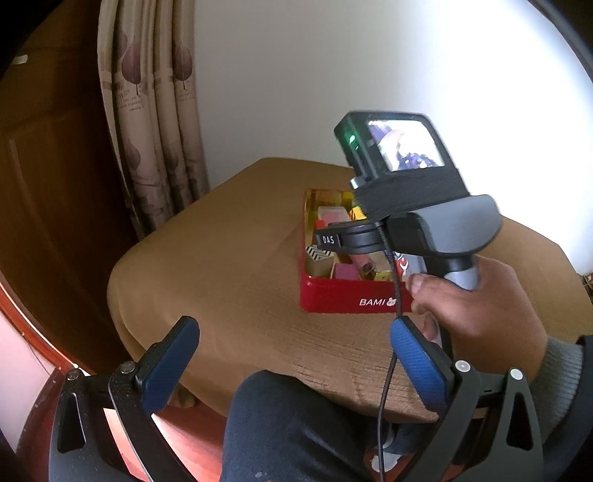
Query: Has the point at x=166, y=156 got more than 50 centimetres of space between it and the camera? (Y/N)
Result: Y
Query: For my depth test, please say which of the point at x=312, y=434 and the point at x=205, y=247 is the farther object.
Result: The more distant is the point at x=205, y=247.
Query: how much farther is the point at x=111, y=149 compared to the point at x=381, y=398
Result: 27.1 centimetres.
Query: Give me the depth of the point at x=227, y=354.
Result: It's about 22.7 centimetres away.
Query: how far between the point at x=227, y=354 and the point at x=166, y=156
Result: About 78.5 centimetres apart.
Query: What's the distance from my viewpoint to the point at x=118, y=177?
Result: Roughly 49.8 centimetres.
